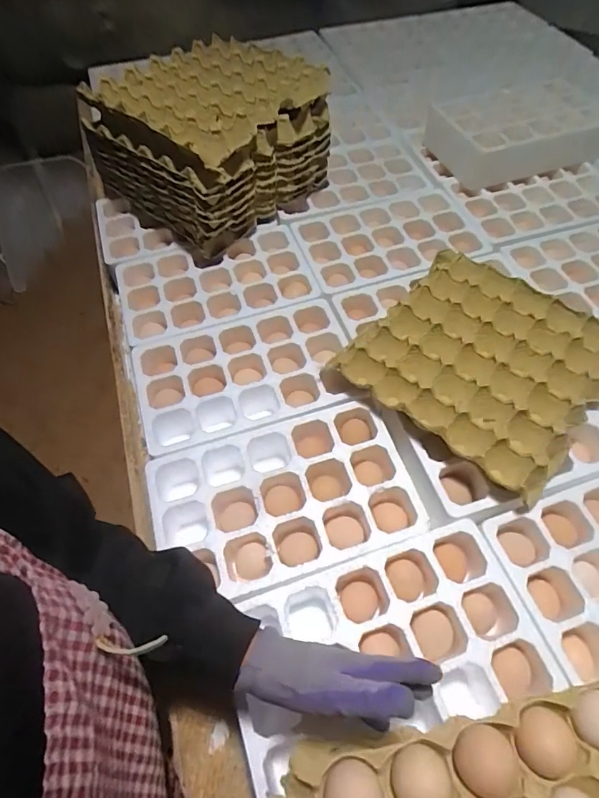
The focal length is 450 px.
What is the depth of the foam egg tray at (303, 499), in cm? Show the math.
Edges: (155, 542), (401, 463)
True size ≈ 31.1 cm
Size in the image = √((401 - 155)² + (542 - 463)²) = 258 px
Depth = focal length × true size / size in the image = 450 × 31.1 / 258 = 54.2 cm
